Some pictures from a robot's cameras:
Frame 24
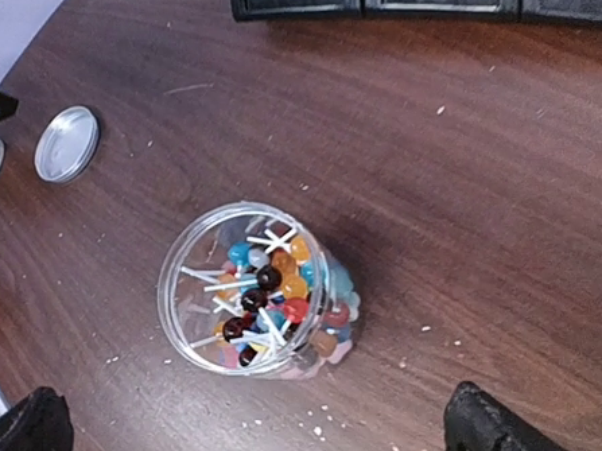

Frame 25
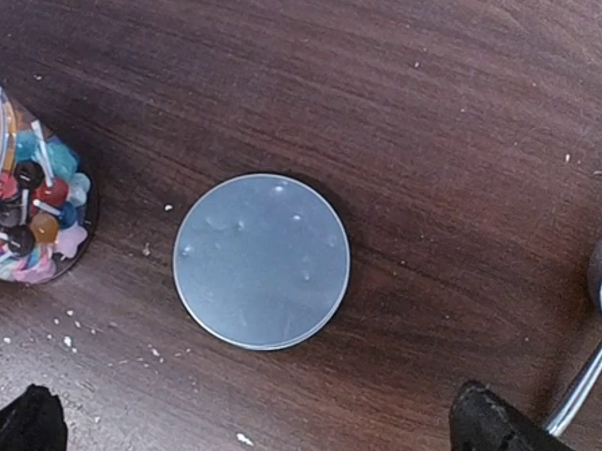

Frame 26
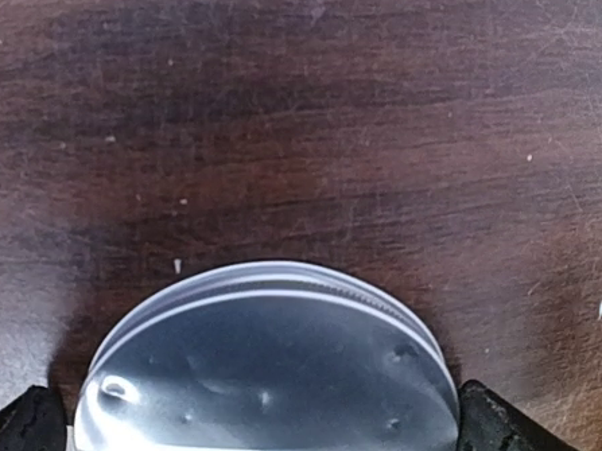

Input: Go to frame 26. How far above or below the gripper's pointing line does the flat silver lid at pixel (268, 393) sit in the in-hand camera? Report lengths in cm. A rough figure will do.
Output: 2 cm up.
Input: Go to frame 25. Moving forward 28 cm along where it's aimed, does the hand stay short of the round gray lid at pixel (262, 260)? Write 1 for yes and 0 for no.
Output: 0
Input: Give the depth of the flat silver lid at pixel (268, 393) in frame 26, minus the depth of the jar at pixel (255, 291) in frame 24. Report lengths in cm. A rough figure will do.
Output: -16 cm.
